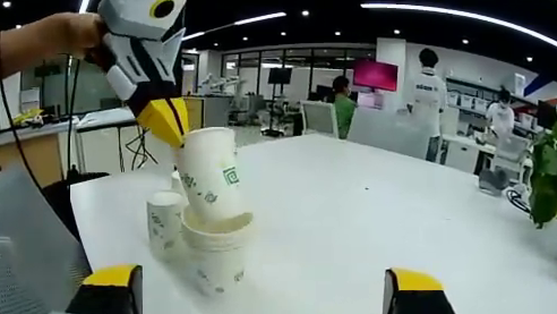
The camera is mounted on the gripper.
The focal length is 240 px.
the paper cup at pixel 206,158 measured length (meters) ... 0.09
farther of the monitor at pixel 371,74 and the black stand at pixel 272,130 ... black stand
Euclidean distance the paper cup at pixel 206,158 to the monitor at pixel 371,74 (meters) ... 3.16
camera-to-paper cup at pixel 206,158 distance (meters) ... 0.21
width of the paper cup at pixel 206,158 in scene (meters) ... 0.05
